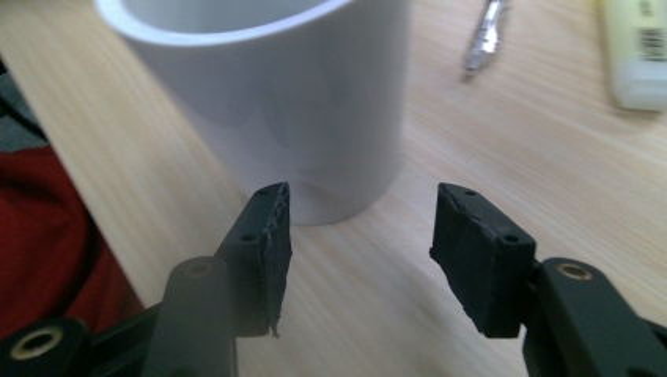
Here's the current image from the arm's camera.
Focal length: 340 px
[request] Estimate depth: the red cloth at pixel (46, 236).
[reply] 19.9cm.
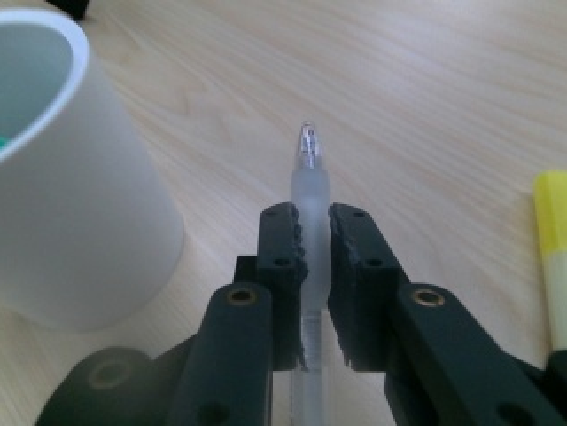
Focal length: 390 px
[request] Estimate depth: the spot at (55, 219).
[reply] 11.0cm.
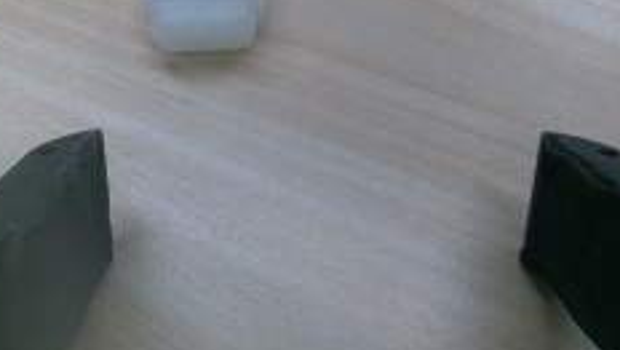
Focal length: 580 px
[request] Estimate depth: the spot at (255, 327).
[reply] 9.9cm.
